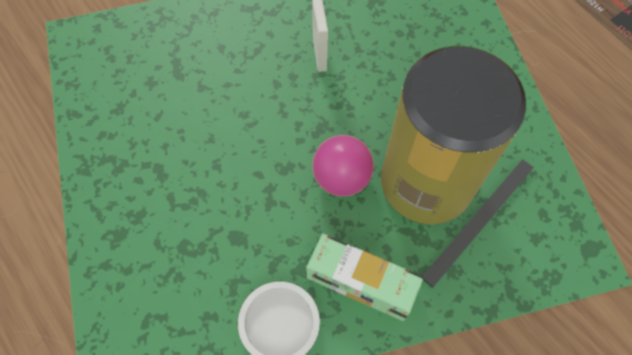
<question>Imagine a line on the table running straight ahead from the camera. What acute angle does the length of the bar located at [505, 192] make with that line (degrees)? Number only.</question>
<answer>43</answer>
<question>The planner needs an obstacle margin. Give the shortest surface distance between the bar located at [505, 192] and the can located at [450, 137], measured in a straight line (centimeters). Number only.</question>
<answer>0.7</answer>
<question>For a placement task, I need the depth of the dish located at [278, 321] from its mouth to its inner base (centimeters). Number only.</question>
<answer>0.9</answer>
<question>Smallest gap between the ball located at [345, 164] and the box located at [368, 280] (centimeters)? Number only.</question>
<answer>3.3</answer>
